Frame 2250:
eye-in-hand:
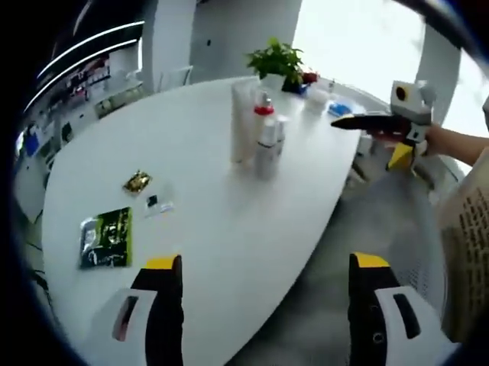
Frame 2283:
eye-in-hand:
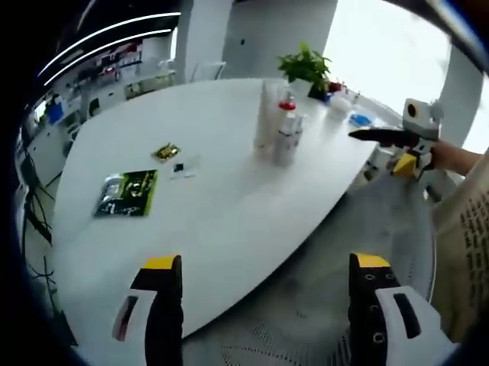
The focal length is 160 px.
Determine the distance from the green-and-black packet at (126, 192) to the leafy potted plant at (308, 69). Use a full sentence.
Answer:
The real-world distance between the green-and-black packet at (126, 192) and the leafy potted plant at (308, 69) is approximately 42.7 inches.
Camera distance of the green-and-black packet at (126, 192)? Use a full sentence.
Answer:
The distance from the camera to the green-and-black packet at (126, 192) is 9.7 inches.
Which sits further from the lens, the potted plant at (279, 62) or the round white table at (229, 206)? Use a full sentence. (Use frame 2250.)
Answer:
Comparing how far the round white table at (229, 206) and the potted plant at (279, 62) are from the camera, the farther is the potted plant.
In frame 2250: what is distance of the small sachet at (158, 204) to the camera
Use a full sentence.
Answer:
The depth at the small sachet at (158, 204) is 10.1 inches.
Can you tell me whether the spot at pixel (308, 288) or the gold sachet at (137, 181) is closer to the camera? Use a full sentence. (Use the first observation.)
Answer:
Comparing the spot at pixel (308, 288) and the gold sachet at (137, 181), the smaller distance from the camera belongs to the spot at pixel (308, 288).
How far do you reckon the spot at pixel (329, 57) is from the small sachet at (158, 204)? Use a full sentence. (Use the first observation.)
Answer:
Taking depth into account, the spot at pixel (329, 57) and the small sachet at (158, 204) are 96.5 inches apart.
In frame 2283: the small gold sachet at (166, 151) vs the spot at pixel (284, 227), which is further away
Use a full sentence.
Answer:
Of the pair the small gold sachet at (166, 151) and the spot at pixel (284, 227), the one farther out is the small gold sachet at (166, 151).
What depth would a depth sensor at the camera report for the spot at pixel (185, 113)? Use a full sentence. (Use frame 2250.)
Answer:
The camera is separated from the spot at pixel (185, 113) by 21.2 inches.
